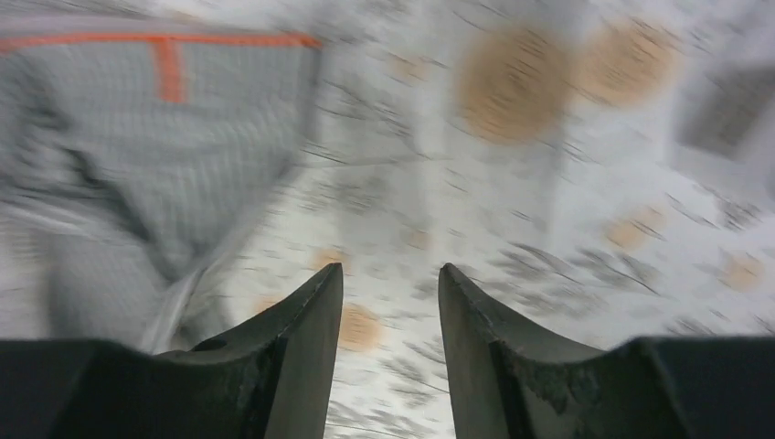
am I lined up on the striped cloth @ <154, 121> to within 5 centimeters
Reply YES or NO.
NO
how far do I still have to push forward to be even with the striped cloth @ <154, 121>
8.9 centimeters in the pointing direction.
